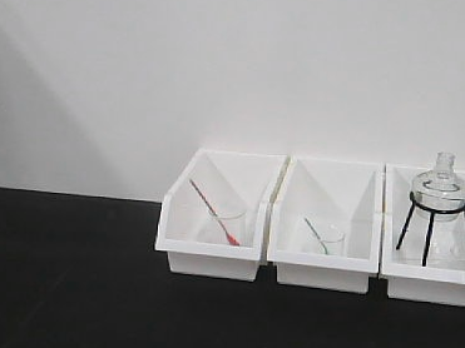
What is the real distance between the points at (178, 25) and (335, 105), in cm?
28.2
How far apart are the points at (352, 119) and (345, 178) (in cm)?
10.1
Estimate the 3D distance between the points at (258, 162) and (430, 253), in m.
0.318
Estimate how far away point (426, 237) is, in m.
1.006
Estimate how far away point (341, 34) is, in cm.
94.3
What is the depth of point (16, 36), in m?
1.058
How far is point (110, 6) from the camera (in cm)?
99.5
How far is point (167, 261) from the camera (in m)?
0.914
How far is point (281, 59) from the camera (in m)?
0.977
